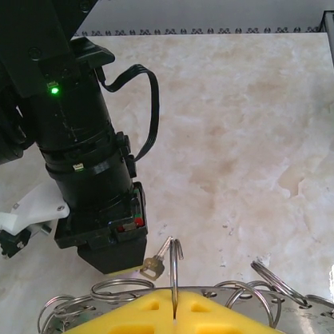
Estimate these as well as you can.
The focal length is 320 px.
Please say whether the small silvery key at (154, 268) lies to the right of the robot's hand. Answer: no
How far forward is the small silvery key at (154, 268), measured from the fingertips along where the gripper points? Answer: Something like 0.192 meters.
